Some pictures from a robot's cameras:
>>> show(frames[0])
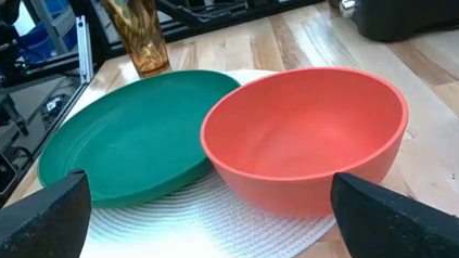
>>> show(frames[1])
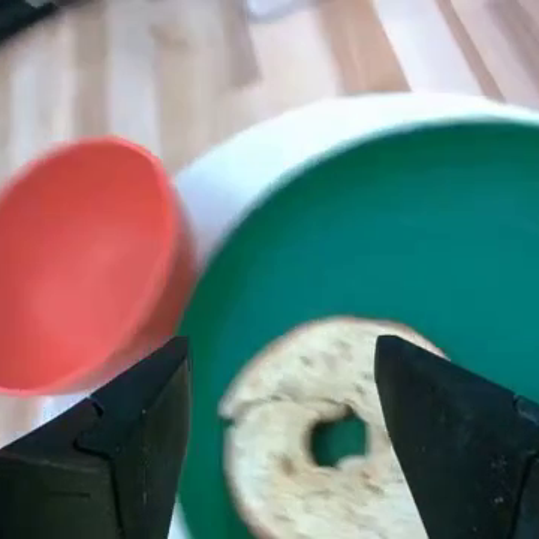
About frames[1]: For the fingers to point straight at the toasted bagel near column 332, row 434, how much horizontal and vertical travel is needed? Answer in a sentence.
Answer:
Move 3.2 centimeters right and 8.7 centimeters down to align with the toasted bagel near column 332, row 434.
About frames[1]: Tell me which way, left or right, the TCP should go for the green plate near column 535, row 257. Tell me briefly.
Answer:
Right, as far as I can tell.
